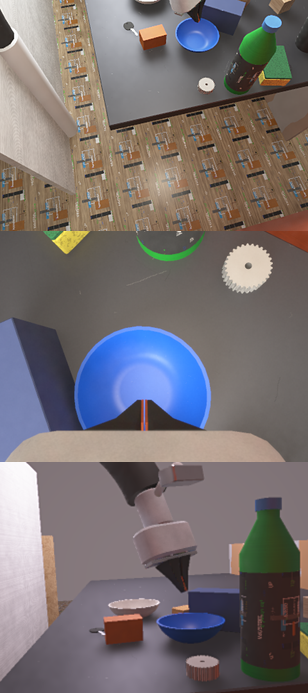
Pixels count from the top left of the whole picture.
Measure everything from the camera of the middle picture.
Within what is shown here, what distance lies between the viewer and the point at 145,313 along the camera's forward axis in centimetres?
25.3

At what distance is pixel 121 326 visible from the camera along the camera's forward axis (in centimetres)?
25.4

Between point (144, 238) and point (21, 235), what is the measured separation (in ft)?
0.48

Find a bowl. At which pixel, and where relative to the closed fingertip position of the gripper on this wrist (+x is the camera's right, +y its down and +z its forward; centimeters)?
(141, 376), offset (-0.5, -1.0, 8.0)

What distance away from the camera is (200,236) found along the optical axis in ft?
0.77

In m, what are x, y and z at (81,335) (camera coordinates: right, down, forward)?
(-0.073, -0.011, 0.257)

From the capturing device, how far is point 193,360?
21.8 cm

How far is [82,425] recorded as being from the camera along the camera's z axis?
21.8cm

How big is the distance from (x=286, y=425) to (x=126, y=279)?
0.20 meters

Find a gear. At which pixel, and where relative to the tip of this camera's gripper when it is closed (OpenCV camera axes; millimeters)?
(250,261), offset (91, -113, 66)

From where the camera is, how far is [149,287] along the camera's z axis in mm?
254

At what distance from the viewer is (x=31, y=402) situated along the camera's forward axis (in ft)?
0.60

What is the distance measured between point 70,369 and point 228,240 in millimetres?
199

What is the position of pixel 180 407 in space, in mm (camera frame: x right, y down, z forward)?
(24, 55, 237)

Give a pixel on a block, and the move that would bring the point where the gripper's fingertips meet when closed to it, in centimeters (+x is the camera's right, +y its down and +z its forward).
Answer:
(17, 384), offset (-9.4, -1.0, 1.9)

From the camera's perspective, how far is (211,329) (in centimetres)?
24.6

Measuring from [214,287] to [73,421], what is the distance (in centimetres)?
17.8
